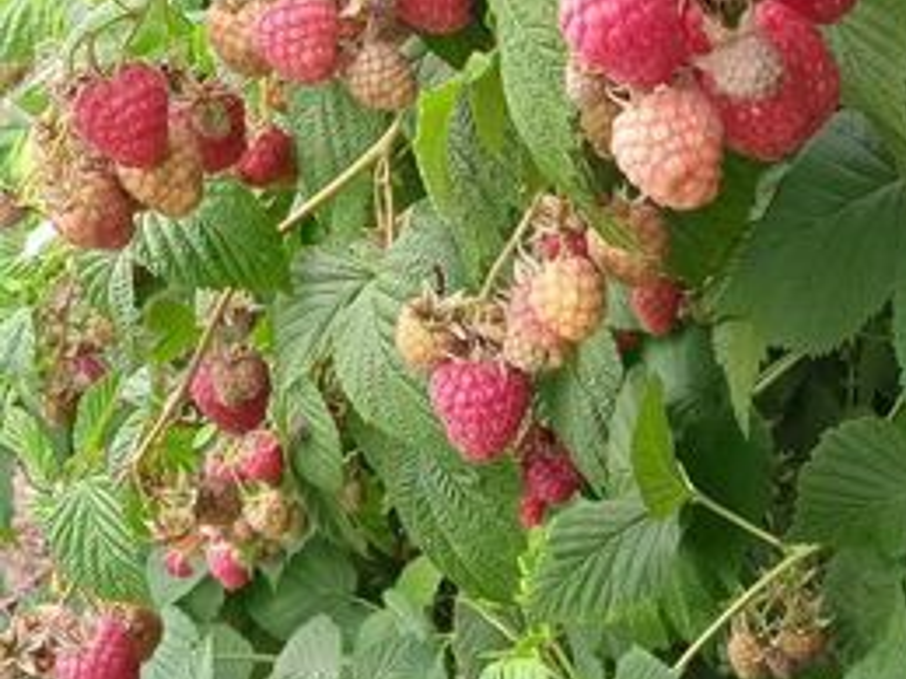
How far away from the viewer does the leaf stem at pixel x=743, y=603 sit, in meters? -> 0.685 meters
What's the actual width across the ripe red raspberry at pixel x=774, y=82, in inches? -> 0.8 inches
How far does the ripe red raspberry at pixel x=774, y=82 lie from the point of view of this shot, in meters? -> 0.477 meters
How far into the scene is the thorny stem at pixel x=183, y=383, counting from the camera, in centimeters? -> 73.1 centimeters
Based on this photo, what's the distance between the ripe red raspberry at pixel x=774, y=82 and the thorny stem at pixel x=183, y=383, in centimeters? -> 28.4 centimeters
